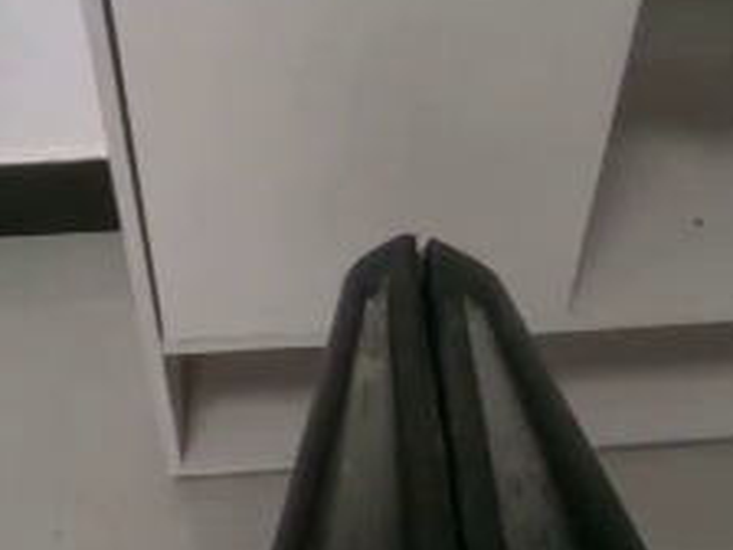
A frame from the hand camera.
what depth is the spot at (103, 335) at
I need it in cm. It's roughly 84.0 cm from the lens.
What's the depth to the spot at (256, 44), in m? The spot at (256, 44) sits about 0.504 m away.
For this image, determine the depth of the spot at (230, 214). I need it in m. Close to 0.573 m.
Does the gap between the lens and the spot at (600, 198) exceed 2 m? No.
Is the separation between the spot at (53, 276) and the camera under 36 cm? No.
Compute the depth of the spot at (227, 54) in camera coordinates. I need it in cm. 50.4 cm from the camera.
